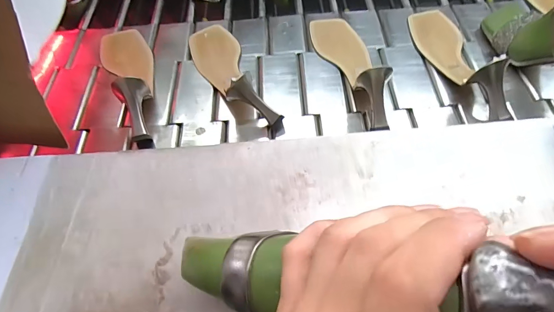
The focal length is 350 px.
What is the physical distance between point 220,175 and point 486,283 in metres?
0.298

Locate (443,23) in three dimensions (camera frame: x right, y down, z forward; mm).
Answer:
(272, -217, 565)

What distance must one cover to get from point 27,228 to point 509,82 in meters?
0.639

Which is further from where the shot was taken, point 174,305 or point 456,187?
point 456,187

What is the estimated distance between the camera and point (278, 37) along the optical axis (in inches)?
22.46

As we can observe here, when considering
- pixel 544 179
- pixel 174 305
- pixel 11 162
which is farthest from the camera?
pixel 11 162

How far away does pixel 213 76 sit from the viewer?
0.523m

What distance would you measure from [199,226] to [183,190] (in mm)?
45

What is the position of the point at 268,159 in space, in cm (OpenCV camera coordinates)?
(-0.9, 0.4, 38.1)

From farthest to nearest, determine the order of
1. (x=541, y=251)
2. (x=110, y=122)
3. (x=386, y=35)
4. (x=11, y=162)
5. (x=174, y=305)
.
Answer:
(x=386, y=35) → (x=110, y=122) → (x=11, y=162) → (x=174, y=305) → (x=541, y=251)

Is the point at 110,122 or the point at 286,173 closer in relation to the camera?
the point at 286,173

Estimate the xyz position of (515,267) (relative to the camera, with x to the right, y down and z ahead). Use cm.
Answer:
(7.1, 3.3, 10.3)

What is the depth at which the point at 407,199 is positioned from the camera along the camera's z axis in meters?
0.348

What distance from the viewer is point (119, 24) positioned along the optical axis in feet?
1.964

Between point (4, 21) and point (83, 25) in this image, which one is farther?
point (83, 25)

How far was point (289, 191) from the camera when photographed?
0.360 metres

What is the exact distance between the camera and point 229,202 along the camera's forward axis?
1.172ft

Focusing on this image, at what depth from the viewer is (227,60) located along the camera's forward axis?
54.1cm

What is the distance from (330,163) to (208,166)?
133 mm

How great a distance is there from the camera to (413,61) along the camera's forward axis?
52.8cm

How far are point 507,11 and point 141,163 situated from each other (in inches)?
22.57

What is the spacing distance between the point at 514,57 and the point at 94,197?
22.77 inches

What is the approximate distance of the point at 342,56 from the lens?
0.539m
